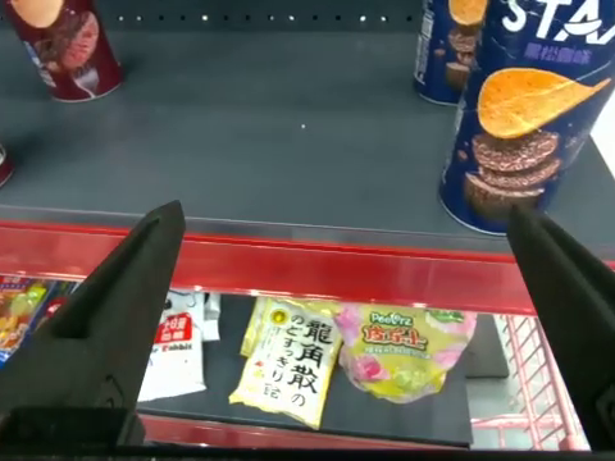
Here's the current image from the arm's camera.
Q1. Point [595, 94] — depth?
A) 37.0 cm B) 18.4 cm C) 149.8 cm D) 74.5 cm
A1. B

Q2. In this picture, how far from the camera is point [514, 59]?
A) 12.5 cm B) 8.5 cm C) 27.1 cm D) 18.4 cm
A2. D

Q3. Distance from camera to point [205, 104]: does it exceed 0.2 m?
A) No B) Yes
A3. B

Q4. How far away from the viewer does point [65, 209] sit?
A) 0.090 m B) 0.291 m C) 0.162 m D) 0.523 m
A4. B

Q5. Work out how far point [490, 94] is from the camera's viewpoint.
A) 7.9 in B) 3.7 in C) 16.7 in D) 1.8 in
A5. A

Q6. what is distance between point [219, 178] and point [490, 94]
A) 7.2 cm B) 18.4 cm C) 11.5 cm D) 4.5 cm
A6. B

